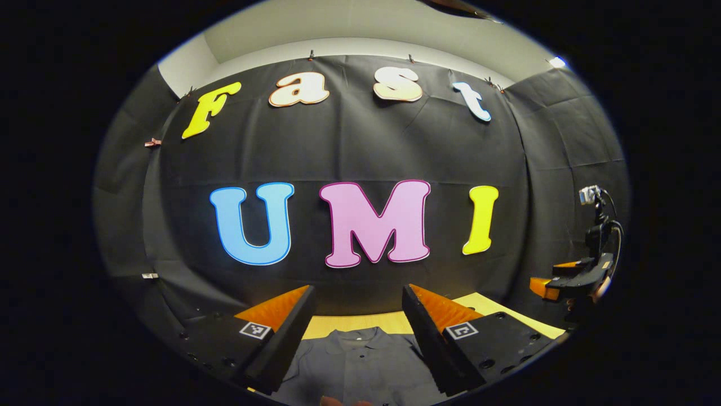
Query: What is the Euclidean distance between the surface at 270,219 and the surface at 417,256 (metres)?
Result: Around 0.513 m.
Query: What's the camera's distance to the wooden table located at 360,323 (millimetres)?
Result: Around 605 mm.
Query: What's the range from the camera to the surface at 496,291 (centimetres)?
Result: Around 60.6 cm.
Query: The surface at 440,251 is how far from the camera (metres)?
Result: Around 0.579 m.
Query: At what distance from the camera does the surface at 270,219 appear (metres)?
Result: Around 0.540 m.
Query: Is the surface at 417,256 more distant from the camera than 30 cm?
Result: Yes.
